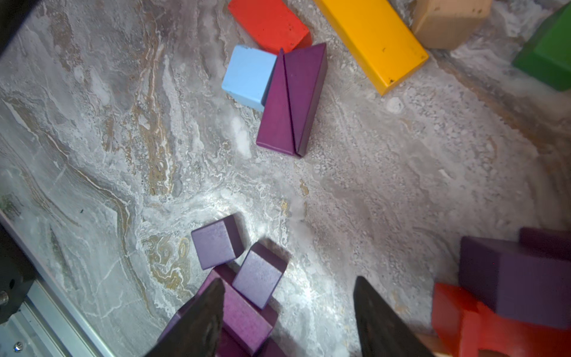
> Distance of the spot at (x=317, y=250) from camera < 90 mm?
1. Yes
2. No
2. No
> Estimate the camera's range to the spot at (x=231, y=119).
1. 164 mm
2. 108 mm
1. 164 mm
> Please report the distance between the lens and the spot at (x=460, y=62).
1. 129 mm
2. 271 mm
1. 129 mm
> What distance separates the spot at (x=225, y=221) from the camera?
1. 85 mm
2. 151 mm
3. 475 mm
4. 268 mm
2. 151 mm
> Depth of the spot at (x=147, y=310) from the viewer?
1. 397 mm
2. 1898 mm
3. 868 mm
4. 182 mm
4. 182 mm
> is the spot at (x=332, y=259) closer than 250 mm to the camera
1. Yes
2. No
1. Yes
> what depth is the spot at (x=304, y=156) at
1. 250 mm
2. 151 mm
2. 151 mm
